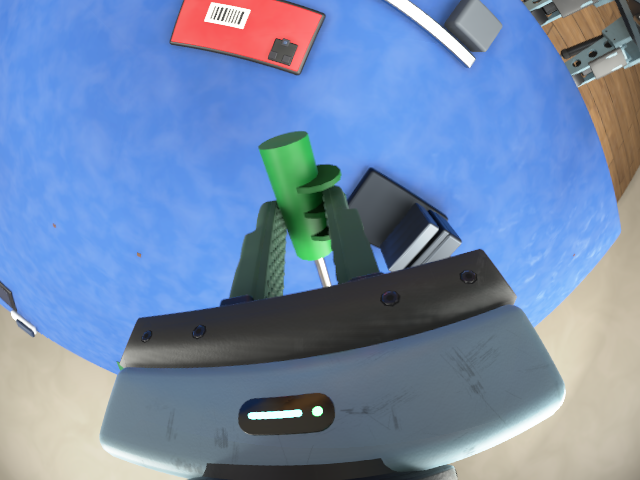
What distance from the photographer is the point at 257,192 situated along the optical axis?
0.314m

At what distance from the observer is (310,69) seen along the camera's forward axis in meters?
0.233

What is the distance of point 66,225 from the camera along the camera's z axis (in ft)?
1.016

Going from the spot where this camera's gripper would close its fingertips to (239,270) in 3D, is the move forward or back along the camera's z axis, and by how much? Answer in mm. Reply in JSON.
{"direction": "back", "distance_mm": 50}

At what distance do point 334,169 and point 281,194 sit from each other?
0.100 ft

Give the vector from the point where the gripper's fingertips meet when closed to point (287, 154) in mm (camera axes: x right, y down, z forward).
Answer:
(-6, -21, -34)

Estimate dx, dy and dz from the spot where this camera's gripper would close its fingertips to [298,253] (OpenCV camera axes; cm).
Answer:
(-0.4, 2.6, 0.7)

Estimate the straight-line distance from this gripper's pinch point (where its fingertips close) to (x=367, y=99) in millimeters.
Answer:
180

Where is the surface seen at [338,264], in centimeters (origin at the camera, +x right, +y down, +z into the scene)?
(0.6, 0.9, 9.3)

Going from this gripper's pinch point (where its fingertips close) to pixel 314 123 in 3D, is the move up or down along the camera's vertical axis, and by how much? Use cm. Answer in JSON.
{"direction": "up", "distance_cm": 10.8}

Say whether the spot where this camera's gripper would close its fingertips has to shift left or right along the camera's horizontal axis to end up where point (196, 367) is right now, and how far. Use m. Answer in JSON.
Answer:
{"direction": "left", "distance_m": 0.021}

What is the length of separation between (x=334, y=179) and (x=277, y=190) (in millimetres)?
29

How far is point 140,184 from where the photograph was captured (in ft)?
0.952

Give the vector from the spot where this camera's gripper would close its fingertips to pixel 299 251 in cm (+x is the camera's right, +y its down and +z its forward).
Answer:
(-0.3, 2.5, 0.4)

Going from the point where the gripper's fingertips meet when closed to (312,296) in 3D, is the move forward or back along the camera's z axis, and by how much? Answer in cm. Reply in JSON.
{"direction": "back", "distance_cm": 8.6}

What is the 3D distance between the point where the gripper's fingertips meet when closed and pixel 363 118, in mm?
174

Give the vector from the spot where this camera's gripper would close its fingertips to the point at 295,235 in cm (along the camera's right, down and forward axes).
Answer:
(-0.4, 1.6, -0.4)

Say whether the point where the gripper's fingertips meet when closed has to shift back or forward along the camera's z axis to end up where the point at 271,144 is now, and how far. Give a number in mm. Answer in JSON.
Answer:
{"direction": "back", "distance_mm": 29}

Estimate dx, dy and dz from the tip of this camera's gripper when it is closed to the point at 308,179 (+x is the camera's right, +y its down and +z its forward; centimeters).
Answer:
(0.4, -1.2, -2.3)

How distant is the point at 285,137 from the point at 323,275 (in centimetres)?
9.3
